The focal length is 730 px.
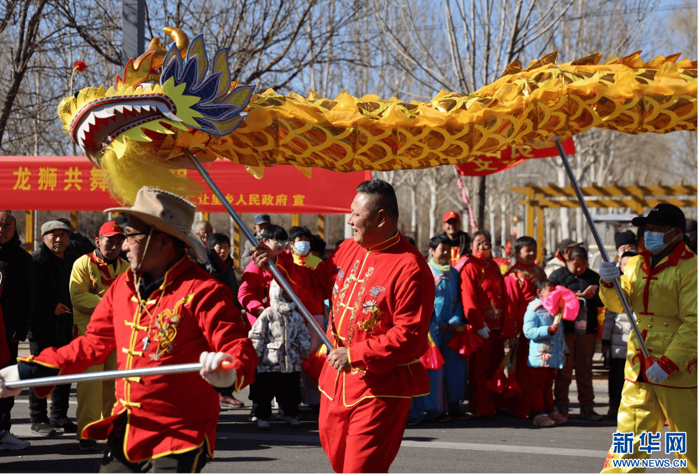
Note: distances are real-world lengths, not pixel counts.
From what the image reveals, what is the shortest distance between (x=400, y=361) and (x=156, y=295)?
125 centimetres

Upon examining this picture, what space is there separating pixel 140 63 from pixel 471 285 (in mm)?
4463

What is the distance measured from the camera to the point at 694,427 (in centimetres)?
432

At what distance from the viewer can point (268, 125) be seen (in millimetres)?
4246

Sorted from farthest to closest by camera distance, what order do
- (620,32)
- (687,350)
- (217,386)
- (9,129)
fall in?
1. (620,32)
2. (9,129)
3. (687,350)
4. (217,386)

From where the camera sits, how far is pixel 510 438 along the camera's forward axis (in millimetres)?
6629

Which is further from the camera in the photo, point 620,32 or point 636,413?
point 620,32

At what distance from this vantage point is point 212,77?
3812mm

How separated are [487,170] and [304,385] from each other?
321 centimetres

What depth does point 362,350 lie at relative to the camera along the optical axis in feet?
11.6

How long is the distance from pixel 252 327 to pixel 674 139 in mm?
35810

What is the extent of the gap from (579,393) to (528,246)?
5.30ft

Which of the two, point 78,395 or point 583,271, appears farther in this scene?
point 583,271

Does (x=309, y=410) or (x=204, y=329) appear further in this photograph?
(x=309, y=410)

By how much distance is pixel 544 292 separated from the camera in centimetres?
734

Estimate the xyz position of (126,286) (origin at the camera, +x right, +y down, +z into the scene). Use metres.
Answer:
(-0.96, 0.21, 3.13)

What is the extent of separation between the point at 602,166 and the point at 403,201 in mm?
34639

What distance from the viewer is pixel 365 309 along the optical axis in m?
3.75

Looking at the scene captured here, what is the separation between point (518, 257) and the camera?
786 centimetres

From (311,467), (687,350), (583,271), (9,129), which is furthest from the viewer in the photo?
(9,129)

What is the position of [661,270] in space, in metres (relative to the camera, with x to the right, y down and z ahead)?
(1.94, 0.21, 4.50)

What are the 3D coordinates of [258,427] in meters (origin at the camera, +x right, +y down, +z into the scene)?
(-0.85, 1.79, 6.81)

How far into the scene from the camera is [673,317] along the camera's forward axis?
14.6 feet
